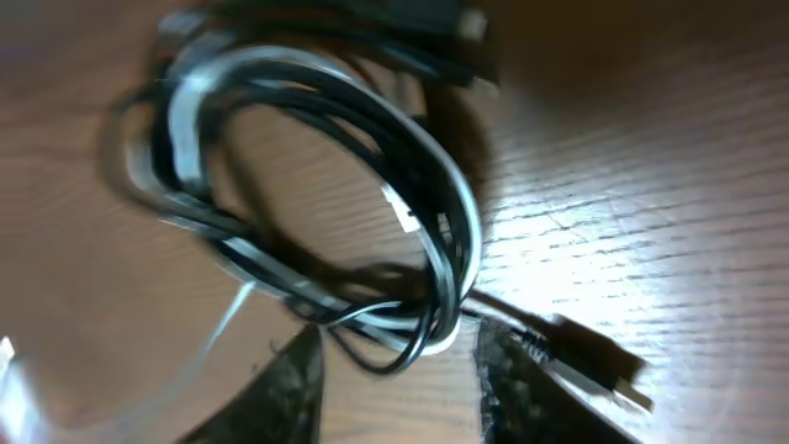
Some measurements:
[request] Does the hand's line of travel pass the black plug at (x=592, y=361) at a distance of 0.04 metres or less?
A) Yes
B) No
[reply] B) No
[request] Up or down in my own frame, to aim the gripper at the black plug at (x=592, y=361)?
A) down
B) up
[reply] A) down
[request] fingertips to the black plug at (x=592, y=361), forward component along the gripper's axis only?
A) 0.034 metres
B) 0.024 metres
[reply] A) 0.034 metres
